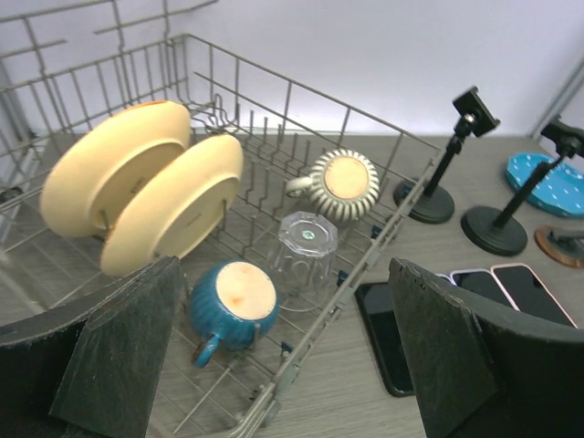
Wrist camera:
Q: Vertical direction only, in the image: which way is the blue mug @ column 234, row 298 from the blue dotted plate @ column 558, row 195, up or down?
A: down
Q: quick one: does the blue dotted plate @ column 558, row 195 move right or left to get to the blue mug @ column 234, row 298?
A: left
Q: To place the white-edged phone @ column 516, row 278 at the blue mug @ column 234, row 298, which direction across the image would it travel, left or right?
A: left
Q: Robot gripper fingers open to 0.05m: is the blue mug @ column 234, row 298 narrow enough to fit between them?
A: no
